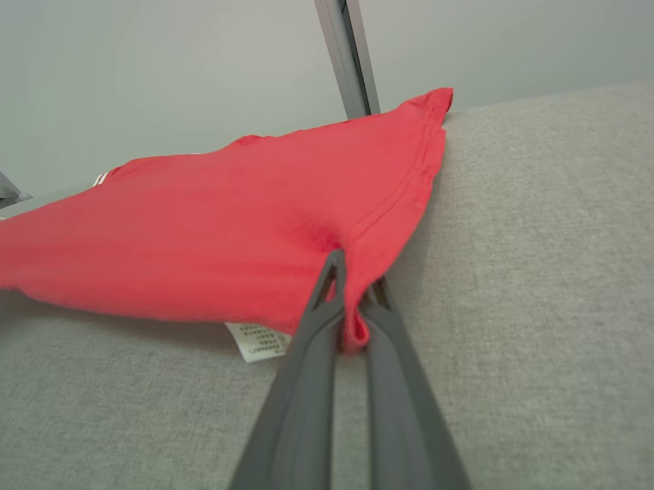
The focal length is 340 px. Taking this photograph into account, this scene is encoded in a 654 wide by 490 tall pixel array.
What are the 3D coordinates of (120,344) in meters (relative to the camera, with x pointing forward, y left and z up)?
(0.191, 0.113, -0.055)

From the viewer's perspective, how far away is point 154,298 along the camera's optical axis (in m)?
0.165

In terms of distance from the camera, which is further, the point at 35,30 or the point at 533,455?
the point at 35,30

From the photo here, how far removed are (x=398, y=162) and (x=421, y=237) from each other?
0.172 ft

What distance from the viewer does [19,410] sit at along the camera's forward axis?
0.182 meters

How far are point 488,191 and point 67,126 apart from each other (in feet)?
3.007

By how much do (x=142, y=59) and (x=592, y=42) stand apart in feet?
2.443

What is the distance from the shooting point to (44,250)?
0.213 m

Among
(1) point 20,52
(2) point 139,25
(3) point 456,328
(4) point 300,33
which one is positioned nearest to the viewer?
(3) point 456,328

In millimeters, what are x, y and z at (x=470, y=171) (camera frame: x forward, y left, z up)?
(214, -95, 49)

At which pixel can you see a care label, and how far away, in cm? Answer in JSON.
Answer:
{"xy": [258, 340], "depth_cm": 15.4}

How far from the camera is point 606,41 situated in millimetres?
435

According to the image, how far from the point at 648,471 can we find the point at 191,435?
162mm

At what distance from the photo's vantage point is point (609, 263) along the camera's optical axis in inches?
5.40

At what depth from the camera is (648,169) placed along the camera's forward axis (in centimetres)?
17.1

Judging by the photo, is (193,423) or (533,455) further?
(193,423)

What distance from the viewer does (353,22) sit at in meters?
0.506

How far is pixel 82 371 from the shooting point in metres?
0.185
